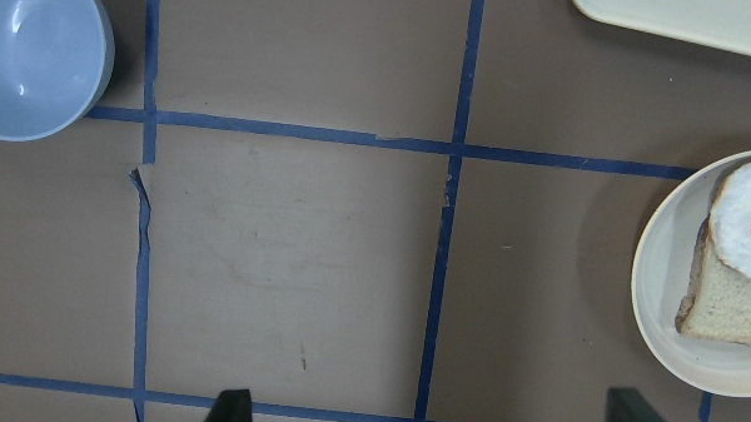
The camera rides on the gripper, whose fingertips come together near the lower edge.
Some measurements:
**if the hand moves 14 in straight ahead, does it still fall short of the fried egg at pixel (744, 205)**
nope

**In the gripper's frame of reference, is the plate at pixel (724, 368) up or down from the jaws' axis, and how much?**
118 mm down

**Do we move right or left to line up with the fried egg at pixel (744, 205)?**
right

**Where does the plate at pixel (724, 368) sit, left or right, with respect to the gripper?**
right

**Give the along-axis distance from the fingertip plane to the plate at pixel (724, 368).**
303 mm

